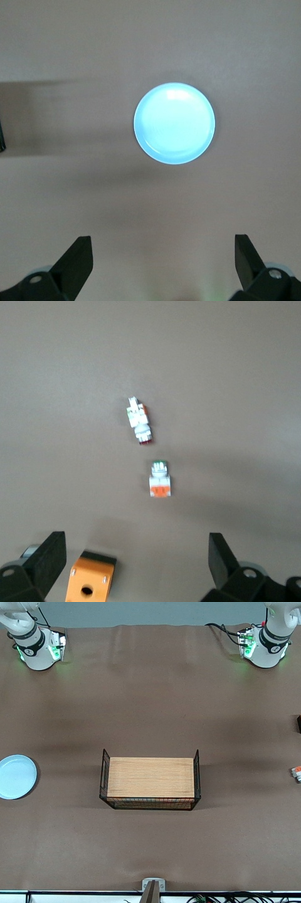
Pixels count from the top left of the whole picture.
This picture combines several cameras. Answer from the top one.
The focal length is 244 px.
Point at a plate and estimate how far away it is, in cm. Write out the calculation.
Position in the image: (173, 124)
Edges: (133, 123), (215, 123)
Size in pixels = 215 - 133 = 82 px
Actual size ~ 18.8 cm
Distance from the camera = focal length * actual size / size in pixels = 244 * 18.8 / 82 = 55.9 cm
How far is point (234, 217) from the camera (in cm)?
62.6
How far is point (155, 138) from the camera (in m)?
0.577
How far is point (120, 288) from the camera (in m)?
0.671
